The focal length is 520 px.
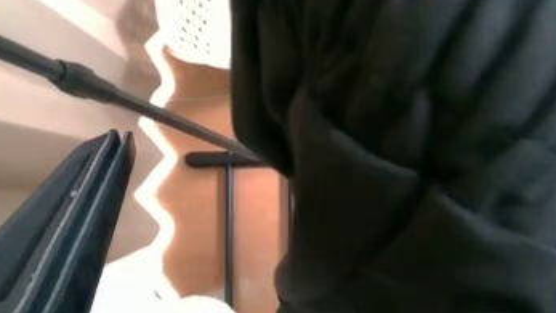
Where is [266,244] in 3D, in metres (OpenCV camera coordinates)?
(-0.023, 0.210, 1.256)

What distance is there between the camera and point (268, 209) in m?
1.266

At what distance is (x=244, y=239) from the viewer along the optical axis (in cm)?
127.1

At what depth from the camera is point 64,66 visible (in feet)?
1.702

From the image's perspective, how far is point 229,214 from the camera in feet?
4.220

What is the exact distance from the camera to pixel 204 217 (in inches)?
51.21

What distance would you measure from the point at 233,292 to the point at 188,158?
353 millimetres

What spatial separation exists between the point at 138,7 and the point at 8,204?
1.927ft

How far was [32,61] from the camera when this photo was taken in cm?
47.6

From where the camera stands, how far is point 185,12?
121.4 cm

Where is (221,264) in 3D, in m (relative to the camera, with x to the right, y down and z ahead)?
(-0.133, 0.261, 1.274)

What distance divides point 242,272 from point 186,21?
605mm

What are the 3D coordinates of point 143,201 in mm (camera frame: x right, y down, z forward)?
(-325, 108, 1283)

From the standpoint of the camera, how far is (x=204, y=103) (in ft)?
4.422

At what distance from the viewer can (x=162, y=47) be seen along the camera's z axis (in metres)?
1.359
